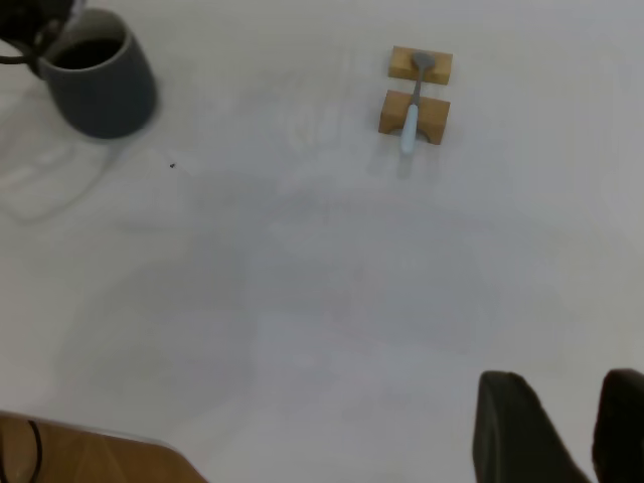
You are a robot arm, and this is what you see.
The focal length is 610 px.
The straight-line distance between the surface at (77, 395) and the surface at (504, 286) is 0.342 m.
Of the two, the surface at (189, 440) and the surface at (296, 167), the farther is the surface at (296, 167).
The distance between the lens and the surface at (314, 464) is 0.433 m.
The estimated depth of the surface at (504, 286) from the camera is 0.501 m.
